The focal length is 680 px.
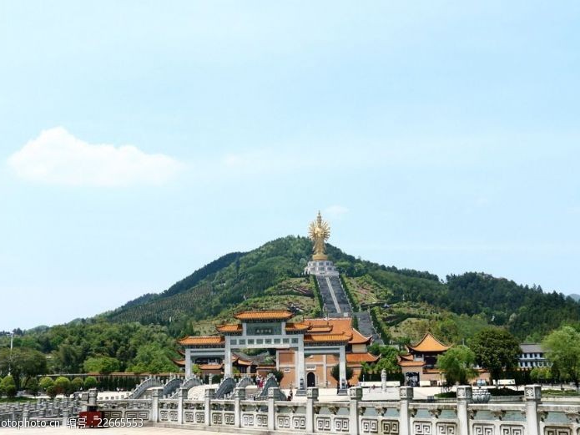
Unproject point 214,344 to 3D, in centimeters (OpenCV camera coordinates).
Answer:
(-782, 1321, 7008)

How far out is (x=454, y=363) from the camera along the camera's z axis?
60.1m

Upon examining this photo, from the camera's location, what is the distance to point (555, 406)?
1335 cm

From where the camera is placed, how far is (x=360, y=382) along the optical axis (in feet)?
235

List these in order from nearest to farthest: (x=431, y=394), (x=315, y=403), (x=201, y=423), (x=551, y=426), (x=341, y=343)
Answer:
(x=551, y=426)
(x=315, y=403)
(x=201, y=423)
(x=431, y=394)
(x=341, y=343)

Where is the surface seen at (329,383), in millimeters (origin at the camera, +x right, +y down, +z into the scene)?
(4314, 18319, 74559)

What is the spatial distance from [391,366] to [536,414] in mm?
62434

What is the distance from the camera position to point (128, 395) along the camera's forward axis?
51.0 meters

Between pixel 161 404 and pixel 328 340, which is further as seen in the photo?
pixel 328 340

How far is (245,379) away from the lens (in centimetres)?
5733

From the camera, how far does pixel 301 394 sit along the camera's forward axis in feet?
184

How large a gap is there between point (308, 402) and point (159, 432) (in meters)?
5.42

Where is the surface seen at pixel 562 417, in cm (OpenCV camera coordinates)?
(1211, 893, 3038)

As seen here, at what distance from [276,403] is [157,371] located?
59009mm

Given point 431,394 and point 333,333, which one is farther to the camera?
point 333,333

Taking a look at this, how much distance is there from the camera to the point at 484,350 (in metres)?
60.5

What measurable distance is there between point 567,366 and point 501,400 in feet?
35.8

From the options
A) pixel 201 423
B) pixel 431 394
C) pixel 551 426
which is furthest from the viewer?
pixel 431 394

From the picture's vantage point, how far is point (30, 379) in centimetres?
5946

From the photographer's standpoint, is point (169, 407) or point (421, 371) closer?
point (169, 407)

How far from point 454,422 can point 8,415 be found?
18.7 metres

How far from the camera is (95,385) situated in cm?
6506

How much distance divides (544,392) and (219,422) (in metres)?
40.6
